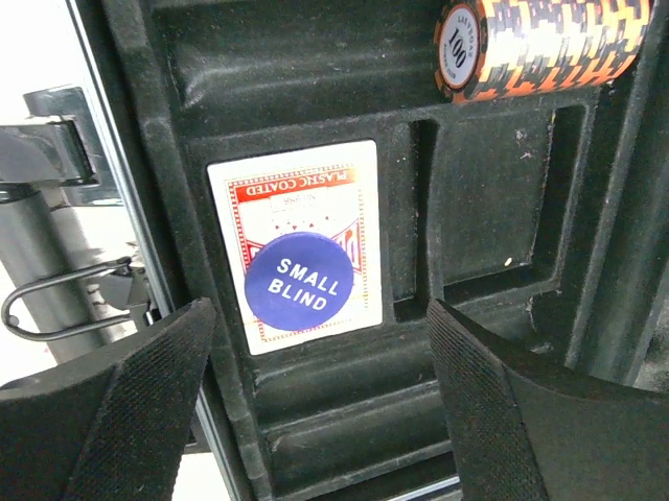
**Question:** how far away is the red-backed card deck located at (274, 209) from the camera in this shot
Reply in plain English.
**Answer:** Approximately 16.1 centimetres.

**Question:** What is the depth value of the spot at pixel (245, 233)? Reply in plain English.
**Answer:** Looks like 16.2 centimetres.

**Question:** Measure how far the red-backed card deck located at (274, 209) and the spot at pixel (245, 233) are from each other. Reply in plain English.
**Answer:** Looks like 1.5 centimetres.

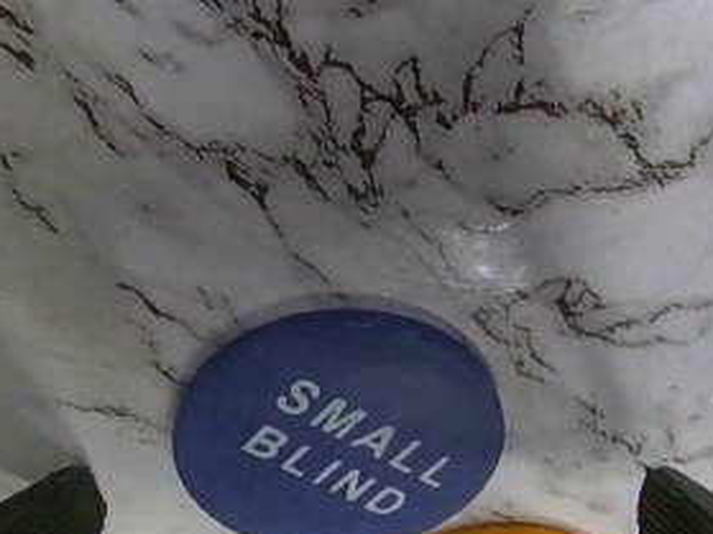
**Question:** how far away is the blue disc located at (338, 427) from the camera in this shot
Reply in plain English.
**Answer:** Approximately 14.2 centimetres.

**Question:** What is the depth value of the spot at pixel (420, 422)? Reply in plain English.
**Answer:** Looks like 14.3 centimetres.

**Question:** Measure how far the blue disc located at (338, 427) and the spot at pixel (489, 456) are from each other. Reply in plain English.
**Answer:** Looks like 2.4 centimetres.

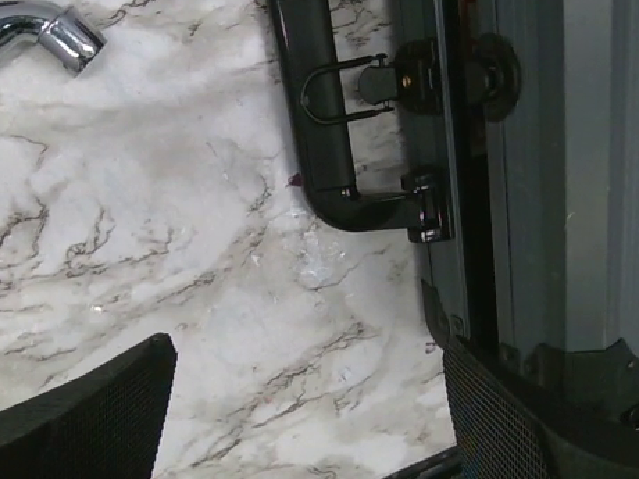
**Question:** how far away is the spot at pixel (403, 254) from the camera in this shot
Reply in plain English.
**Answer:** Approximately 32.0 centimetres.

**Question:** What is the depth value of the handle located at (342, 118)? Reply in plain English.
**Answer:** Looks like 26.0 centimetres.

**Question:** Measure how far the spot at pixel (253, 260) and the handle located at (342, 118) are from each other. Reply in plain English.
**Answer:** Looks like 8.5 centimetres.

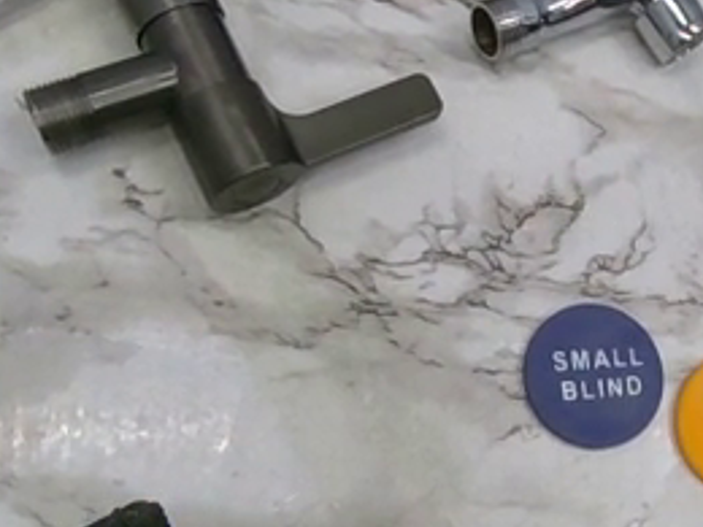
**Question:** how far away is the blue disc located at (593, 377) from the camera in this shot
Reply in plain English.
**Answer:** Approximately 33.6 centimetres.

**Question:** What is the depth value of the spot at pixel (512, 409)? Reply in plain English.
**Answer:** Looks like 33.4 centimetres.

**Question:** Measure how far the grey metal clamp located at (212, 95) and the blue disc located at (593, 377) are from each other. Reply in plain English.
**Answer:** Looks like 14.4 centimetres.

